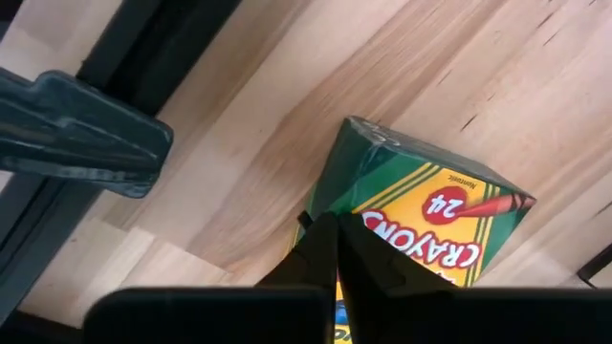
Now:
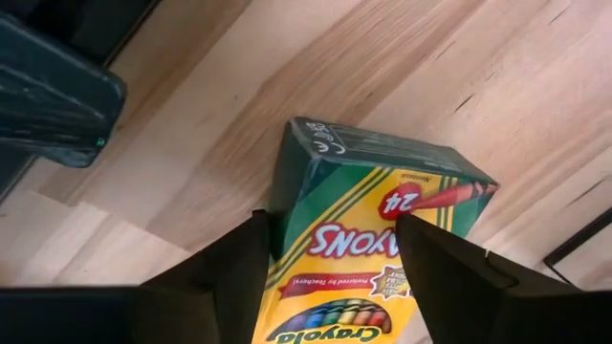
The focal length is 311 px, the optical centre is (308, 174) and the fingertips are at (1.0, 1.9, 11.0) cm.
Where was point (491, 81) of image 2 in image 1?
[493, 101]
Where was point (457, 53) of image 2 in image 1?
[456, 79]
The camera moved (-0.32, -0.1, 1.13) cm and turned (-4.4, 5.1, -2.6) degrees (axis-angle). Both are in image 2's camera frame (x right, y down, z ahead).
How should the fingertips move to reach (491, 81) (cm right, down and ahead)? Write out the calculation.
Same point in image 1: (493, 101)
Lens distortion: small
Without the rotation = (493, 101) rotated by (4.4, -5.1, 2.6) degrees = (464, 87)
Shift in x = 464 − 491 = -27 px
Pixels from centre = 464 − 308 = 156 px
Depth = (focal length × move right − pixels from centre × move ahead) ÷ shift = (311 × (-0.32) − 156 × 1.13) ÷ (-27) = (-99.52 − 176.28) ÷ (-27) = -275.8 ÷ (-27) = 10.2 cm
Right of the camera = (x − centre x) × depth ÷ focal length = (491 − 308) × 10.2 ÷ 311 = 6.0 cm
Down from the camera = (y − centre y) × depth ÷ focal length = (81 − 174) × 10.2 ÷ 311 = -3.1 cm
From the fingertips = (right, down, depth) − fingertips = (6.0, -3.1, 10.2) − (1.0, 1.9, 11.0) = (5.0, -5.0, -0.8) cm
Would closing now pinch that exact spot? no
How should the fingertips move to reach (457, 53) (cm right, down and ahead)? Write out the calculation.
Same point in image 1: (456, 79)
Lens distortion: small
Without the rotation = (456, 79) rotated by (4.4, -5.1, 2.6) degrees = (431, 63)
Shift in x = 431 − 457 = -26 px
Pixels from centre = 431 − 308 = 123 px
Depth = (focal length × move right − pixels from centre × move ahead) ÷ shift = (311 × (-0.32) − 123 × 1.13) ÷ (-26) = (-99.52 − 138.99) ÷ (-26) = -238.51 ÷ (-26) = 9.2 cm
Right of the camera = (x − centre x) × depth ÷ focal length = (457 − 308) × 9.2 ÷ 311 = 4.4 cm
Down from the camera = (y − centre y) × depth ÷ focal length = (53 − 174) × 9.2 ÷ 311 = -3.6 cm
From the fingertips = (right, down, depth) − fingertips = (4.4, -3.6, 9.2) − (1.0, 1.9, 11.0) = (3.4, -5.5, -1.8) cm
Would closing now pinch that exact spot? no
